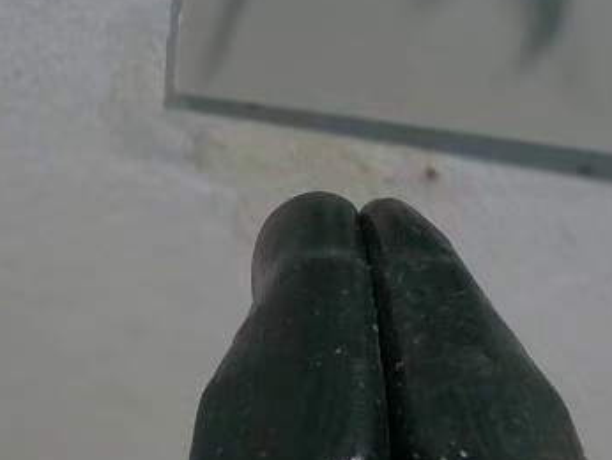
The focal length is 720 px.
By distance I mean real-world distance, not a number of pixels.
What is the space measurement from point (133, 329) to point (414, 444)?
0.229 meters

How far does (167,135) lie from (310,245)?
0.521ft

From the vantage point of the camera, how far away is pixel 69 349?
0.281 metres

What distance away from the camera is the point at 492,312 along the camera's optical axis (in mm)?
76

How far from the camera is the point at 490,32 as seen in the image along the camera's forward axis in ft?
0.697

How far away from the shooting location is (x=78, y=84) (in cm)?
22.0

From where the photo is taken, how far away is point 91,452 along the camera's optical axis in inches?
12.33

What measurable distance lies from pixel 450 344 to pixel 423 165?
0.580 ft

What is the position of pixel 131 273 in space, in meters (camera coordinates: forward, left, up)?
(0.262, 0.063, -0.015)

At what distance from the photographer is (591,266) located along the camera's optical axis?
0.868ft

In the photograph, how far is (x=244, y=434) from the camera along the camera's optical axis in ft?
0.207

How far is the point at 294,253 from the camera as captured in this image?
0.082 meters

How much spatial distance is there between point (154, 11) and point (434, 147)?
98 millimetres

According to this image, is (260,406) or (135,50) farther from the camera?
(135,50)

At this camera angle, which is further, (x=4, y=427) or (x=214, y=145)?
(x=4, y=427)

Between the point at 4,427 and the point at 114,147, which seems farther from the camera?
the point at 4,427

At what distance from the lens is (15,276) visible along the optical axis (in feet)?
0.856

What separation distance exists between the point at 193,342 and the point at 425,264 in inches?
8.46

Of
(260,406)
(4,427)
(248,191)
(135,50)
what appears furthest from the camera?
(4,427)

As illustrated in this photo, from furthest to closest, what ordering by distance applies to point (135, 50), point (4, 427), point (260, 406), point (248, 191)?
point (4, 427) > point (248, 191) > point (135, 50) > point (260, 406)

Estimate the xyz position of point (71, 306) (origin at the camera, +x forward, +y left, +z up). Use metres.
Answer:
(0.269, 0.087, -0.028)

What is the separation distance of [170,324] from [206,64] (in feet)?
0.349

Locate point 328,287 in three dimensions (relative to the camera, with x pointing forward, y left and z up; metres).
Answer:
(0.074, -0.002, -0.006)
